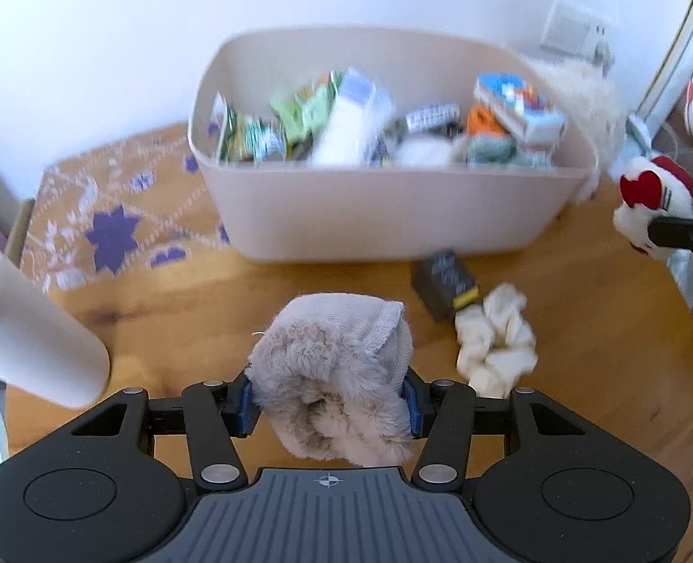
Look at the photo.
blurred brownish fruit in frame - No.
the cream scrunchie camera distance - 20.8 centimetres.
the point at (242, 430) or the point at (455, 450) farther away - The point at (242, 430).
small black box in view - Yes.
